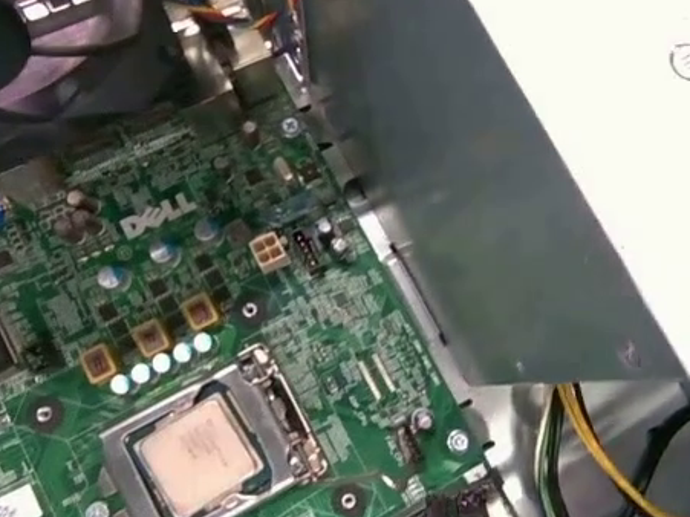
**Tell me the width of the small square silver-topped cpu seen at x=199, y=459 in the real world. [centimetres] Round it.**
3 centimetres

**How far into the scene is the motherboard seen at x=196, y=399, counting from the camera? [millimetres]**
204 millimetres

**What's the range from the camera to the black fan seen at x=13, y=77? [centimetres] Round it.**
14 centimetres

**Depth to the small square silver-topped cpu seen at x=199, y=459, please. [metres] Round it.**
0.20 metres

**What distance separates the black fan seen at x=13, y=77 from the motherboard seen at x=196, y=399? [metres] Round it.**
0.11 metres

